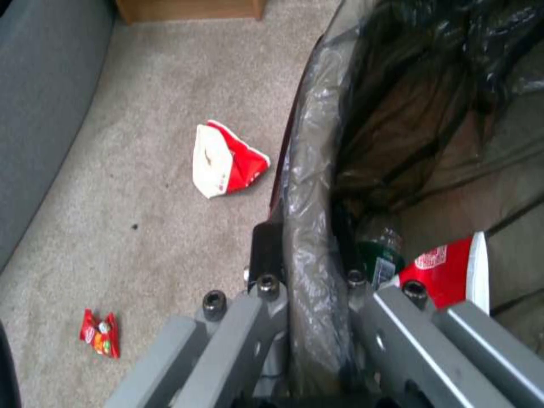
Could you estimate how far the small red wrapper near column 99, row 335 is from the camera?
45.2 centimetres
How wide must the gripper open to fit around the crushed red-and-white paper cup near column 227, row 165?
12.5 centimetres
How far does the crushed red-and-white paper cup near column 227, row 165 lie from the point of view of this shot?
51.4 centimetres
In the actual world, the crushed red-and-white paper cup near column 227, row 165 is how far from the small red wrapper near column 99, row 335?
30.2 centimetres
